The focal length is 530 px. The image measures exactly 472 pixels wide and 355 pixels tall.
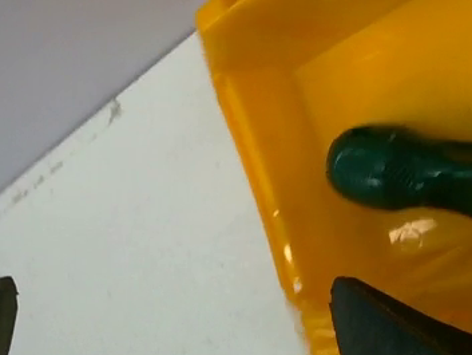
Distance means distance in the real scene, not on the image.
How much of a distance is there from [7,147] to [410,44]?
272mm

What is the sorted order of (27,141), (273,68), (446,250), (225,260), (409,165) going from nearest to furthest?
1. (409,165)
2. (446,250)
3. (273,68)
4. (225,260)
5. (27,141)

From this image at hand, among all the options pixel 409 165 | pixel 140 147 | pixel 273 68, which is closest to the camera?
pixel 409 165

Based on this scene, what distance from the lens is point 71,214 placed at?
384 millimetres

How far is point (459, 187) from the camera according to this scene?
0.189 m

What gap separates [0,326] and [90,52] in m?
0.177

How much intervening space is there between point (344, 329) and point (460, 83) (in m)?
0.120

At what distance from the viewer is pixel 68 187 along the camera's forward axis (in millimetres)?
383

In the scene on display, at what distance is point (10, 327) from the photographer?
135mm

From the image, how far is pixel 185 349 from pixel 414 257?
16.2cm

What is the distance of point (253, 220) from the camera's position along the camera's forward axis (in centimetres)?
28.1

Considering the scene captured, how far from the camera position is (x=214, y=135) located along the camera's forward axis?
29.1 centimetres

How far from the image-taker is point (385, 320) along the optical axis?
0.112 m

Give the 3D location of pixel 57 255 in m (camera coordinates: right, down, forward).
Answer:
(-0.141, 0.061, 0.403)

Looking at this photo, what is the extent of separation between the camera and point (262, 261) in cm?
28.0

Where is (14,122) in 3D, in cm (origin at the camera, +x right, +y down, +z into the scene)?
(-14.0, -3.5, 32.0)

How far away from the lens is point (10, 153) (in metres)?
0.371

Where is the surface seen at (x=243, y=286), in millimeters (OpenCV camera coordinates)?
(4, 61, 290)

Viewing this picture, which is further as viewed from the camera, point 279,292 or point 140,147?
point 140,147

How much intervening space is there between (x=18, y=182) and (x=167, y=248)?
0.592 feet

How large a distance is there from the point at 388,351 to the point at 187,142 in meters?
0.210

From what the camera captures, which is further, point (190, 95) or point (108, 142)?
point (108, 142)

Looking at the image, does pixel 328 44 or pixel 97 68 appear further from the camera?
pixel 97 68
